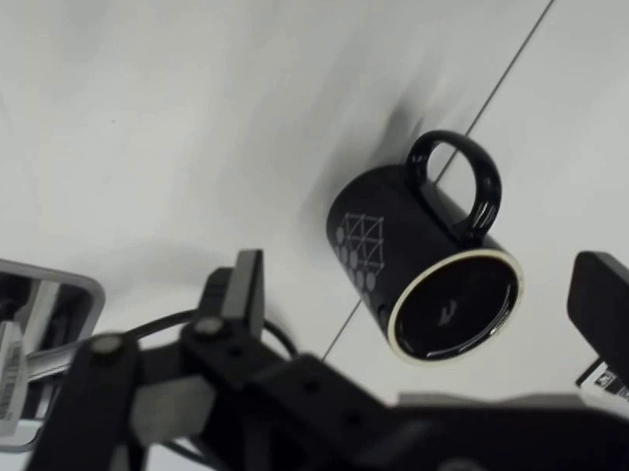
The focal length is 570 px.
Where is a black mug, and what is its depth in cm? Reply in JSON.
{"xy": [407, 254], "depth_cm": 29.7}
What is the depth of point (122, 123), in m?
0.306
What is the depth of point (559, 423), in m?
0.093
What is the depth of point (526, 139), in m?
0.396
